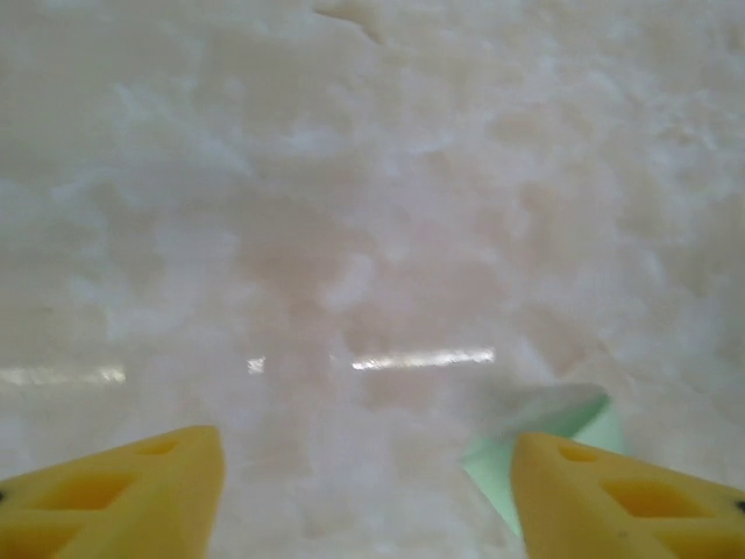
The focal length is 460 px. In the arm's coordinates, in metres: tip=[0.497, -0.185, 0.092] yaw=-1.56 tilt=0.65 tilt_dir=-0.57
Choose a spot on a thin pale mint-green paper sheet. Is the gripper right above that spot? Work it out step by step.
Thin pale mint-green paper sheet: pixel (583, 418)
Spot straight below the gripper: (287, 394)
Gap right in the image ≈ 0.134 m
Gap up in the image ≈ -0.017 m
Image right, in the arm's axes = (cos(yaw), sin(yaw)) = (cos(-1.56), sin(-1.56)) = (0.011, -1.000)
Image up, in the arm's axes = (-sin(yaw), cos(yaw)) = (1.000, 0.011)
Move = gap right × image right + gap up × image up = 0.134 × (0.011, -1.000) + (-0.017) × (1.000, 0.011) = (-0.016, -0.134) m
New position = tip + move = (0.497, -0.185) + (-0.016, -0.134) = (0.481, -0.319) m
Length of the move = √((-0.016)² + (-0.134)²) = 0.135 m
Lined up (within 0.02 m)? 0.135 ≥ 0.02, so no
